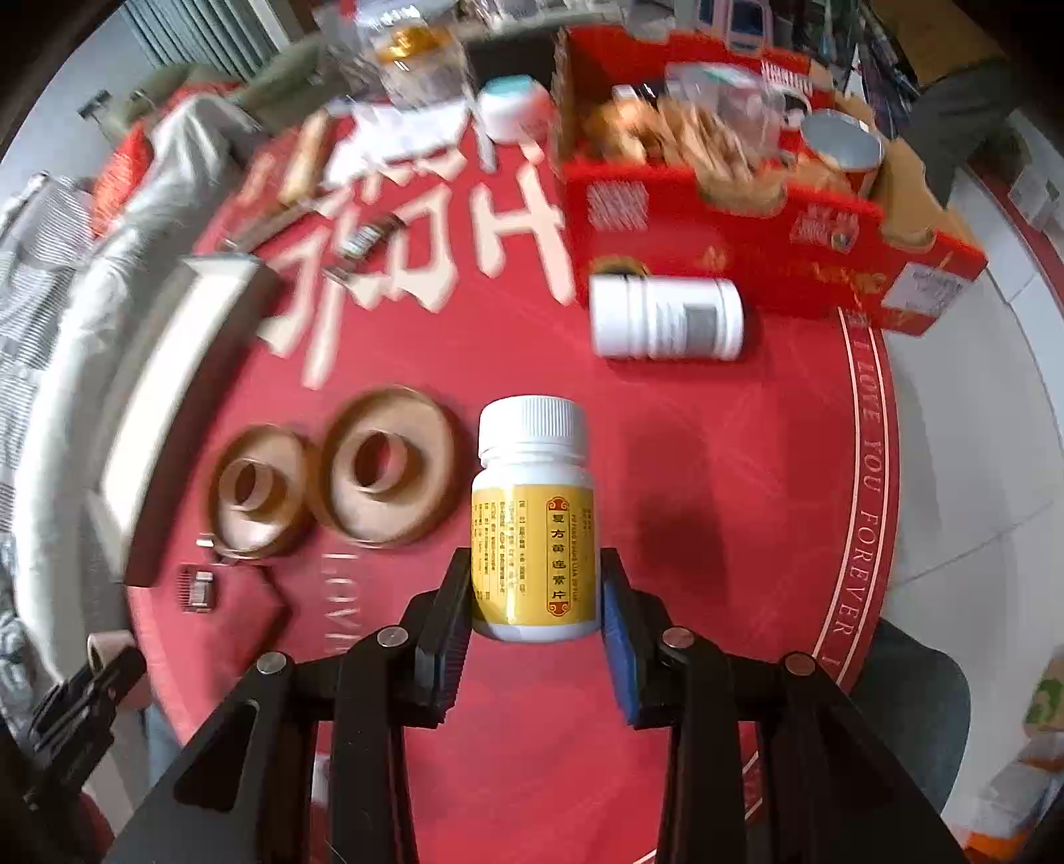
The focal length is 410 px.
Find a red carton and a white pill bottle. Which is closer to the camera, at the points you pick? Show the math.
Red carton: pixel (822, 259), depth ≈ 15.0 cm
White pill bottle: pixel (533, 490), depth ≈ 9.7 cm
Compare the depths: 9.7 < 15.0
Closer to the camera: white pill bottle
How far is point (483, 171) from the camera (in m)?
0.276
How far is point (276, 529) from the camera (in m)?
0.190
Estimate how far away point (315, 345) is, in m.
0.245
